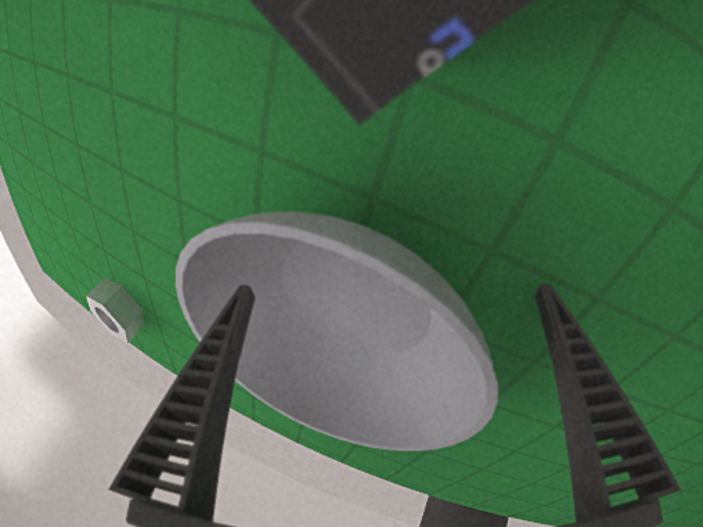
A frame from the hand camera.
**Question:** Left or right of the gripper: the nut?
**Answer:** Left

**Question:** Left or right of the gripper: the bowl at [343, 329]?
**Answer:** Left

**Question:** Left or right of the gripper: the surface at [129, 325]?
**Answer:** Left

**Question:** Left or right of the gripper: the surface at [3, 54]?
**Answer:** Left

